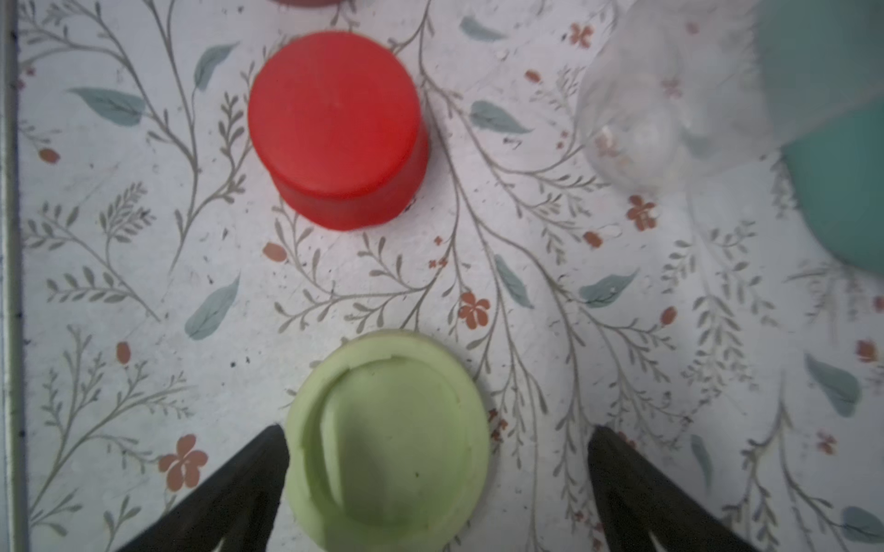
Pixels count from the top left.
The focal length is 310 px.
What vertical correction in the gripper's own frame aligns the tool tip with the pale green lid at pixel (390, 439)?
down by 1.2 inches

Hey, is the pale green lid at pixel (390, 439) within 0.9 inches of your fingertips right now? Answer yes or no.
no

